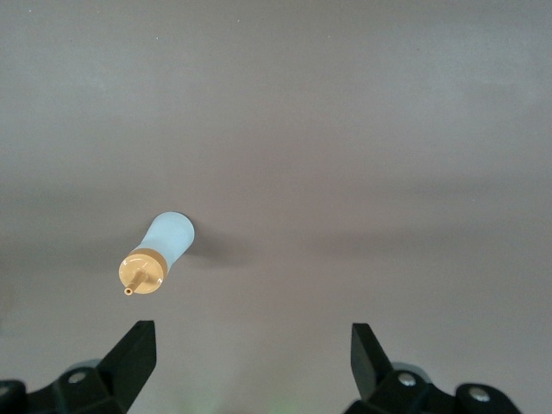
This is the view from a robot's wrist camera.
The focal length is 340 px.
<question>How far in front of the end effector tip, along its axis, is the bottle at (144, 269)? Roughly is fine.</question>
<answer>23 centimeters</answer>
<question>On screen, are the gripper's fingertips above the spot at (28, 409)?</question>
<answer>Yes</answer>
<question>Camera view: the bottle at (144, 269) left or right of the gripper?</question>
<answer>Left</answer>
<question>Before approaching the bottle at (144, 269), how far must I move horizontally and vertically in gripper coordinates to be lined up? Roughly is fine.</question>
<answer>Left 14 centimeters; down 4 centimeters</answer>
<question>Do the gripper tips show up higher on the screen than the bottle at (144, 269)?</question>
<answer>No</answer>
